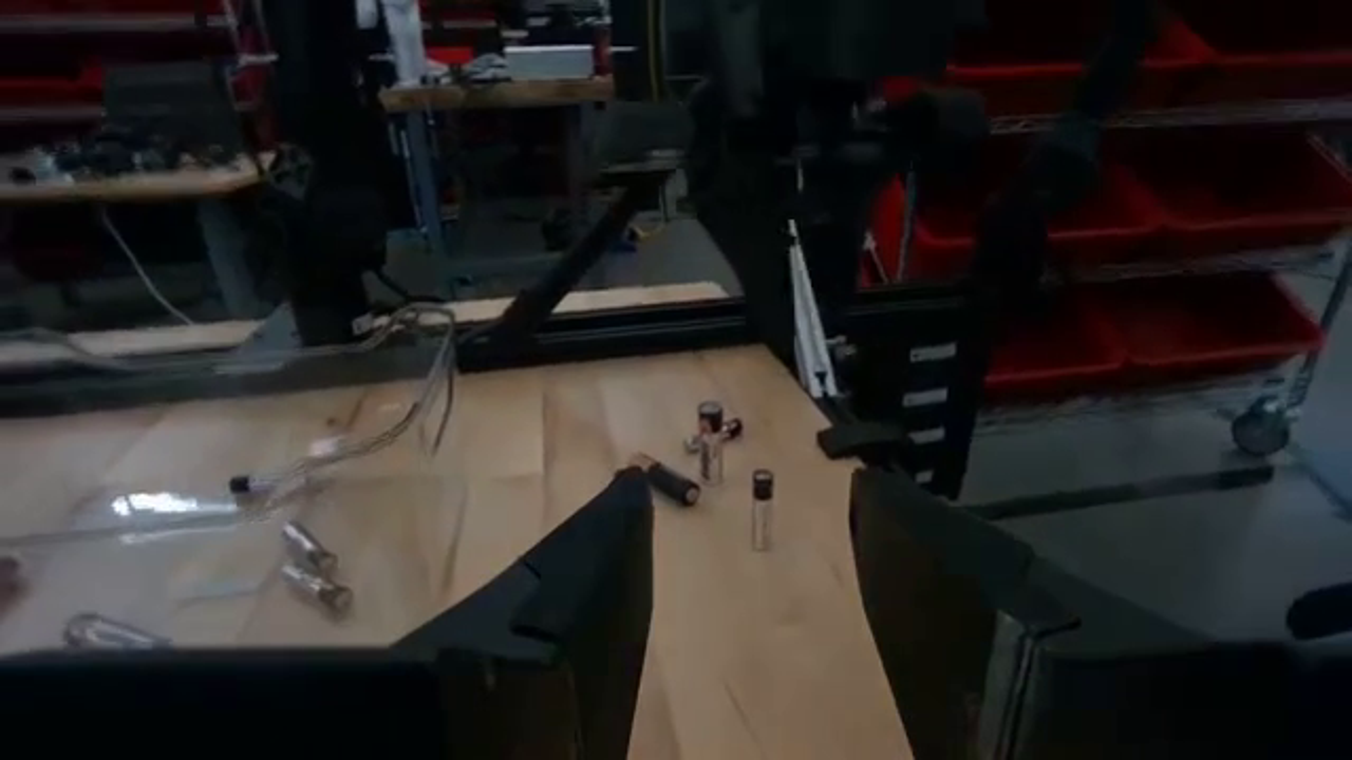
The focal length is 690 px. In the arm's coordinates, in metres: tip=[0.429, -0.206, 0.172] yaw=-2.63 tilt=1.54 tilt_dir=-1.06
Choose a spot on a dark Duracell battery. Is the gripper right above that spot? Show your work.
Dark Duracell battery: at (668, 482)
Spot straight below the gripper: below the image
Error right in the image ≈ -0.017 m
Error up in the image ≈ 0.253 m
Image right, in the arm's axes = (cos(yaw), sin(yaw)) = (cos(-2.63), sin(-2.63)) = (-0.872, -0.490)
Image up, in the arm's axes = (-sin(yaw), cos(yaw)) = (0.490, -0.872)
Move = error right · image right + error up · image up = -0.017 · (-0.872, -0.490) + 0.253 · (0.490, -0.872) = (0.139, -0.212) m
Target = tip + move = (0.429, -0.206) + (0.139, -0.212) = (0.568, -0.418) m
Distance to move = √(0.139² + (-0.212)²) = 0.254 m
Lined up (within 0.02 m)? 0.254 ≥ 0.02, so no
